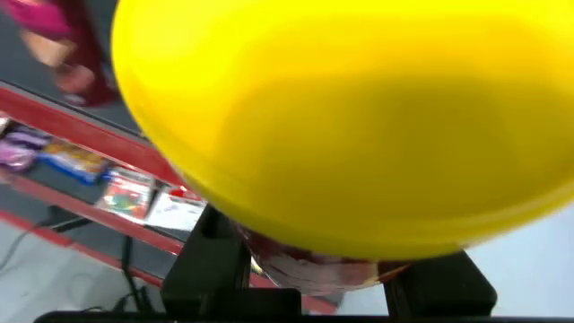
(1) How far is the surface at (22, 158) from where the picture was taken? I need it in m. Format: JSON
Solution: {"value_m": 0.732}
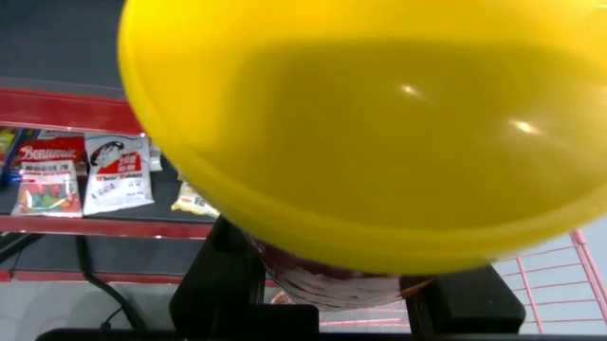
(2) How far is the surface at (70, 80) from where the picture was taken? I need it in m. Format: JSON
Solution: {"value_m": 0.304}
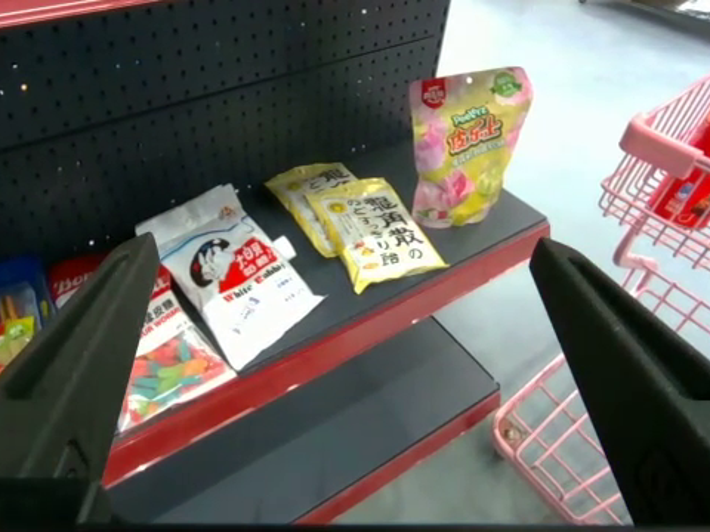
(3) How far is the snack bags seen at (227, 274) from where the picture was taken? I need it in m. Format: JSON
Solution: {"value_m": 0.555}
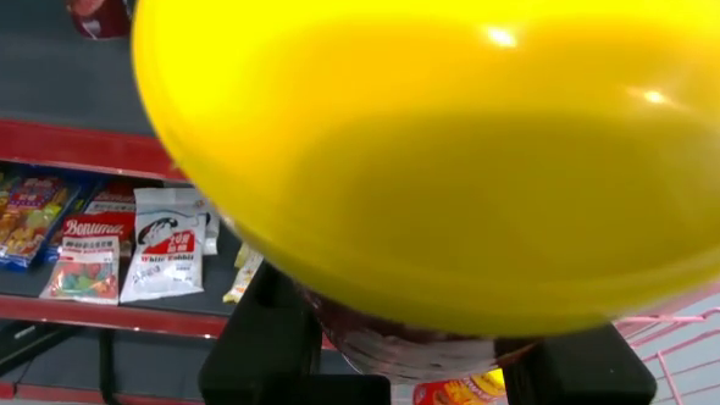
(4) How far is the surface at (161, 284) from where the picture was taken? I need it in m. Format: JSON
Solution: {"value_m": 0.718}
